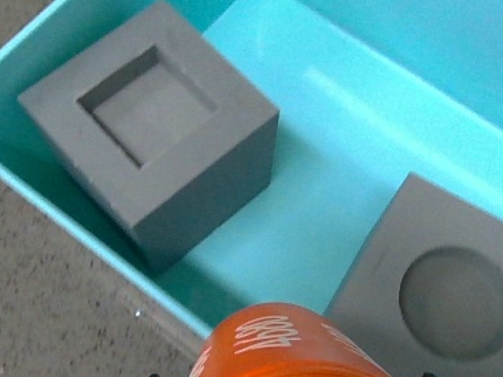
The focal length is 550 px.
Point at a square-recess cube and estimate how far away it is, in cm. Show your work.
Location: (154, 122)
Opposite edges: (93, 46), (234, 213)
Span in pixels = √((234 − 93)² + (213 − 46)²) = 219 px
Real span ≈ 11.2 cm
Distance from the camera = focal length × real span / span in pixels = 550 × 11.2 / 219 = 28.1 cm
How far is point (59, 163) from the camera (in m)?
0.299
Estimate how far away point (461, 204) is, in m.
0.242
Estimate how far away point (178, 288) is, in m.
0.312
